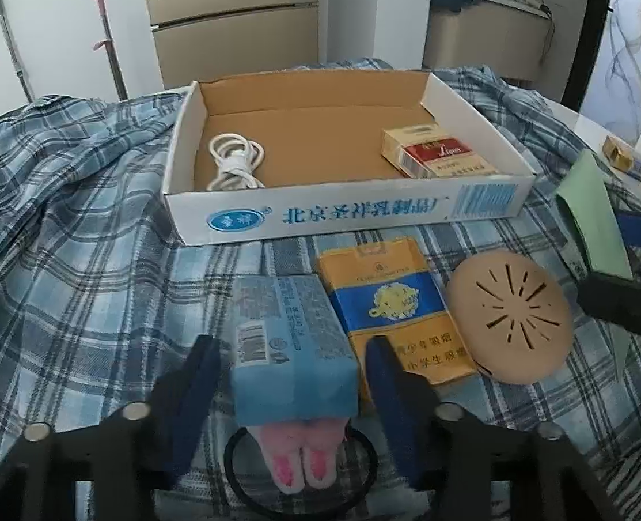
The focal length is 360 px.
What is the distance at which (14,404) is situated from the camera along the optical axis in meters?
0.122

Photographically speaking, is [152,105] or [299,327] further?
[152,105]

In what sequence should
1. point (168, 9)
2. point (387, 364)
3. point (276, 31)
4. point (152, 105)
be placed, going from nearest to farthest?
1. point (387, 364)
2. point (152, 105)
3. point (168, 9)
4. point (276, 31)

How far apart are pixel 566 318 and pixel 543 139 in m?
0.207

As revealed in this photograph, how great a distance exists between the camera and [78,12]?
0.930 m

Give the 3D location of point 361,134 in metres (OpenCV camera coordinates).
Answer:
(0.037, -0.111, 0.299)

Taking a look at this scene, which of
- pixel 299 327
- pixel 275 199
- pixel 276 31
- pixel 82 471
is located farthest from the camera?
pixel 276 31

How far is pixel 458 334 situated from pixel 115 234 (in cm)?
21.6

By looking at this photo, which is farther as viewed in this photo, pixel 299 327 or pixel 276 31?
pixel 276 31

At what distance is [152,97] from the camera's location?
342 mm

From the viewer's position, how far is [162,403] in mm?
76

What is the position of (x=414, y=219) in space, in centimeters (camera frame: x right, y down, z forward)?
(6.0, -2.6, 21.9)

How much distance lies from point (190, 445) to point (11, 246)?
0.741 feet

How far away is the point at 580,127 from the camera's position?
39.1cm

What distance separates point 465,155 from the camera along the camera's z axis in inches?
9.60

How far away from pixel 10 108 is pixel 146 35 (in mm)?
759

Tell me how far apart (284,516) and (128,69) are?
66.13 inches

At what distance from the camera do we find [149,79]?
1306 millimetres

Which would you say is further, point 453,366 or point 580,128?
point 580,128

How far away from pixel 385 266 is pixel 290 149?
14.8 cm

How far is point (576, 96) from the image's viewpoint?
144.2 cm

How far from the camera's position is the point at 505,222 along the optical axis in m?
0.235

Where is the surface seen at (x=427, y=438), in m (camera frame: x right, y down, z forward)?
(0.025, 0.041, 0.072)
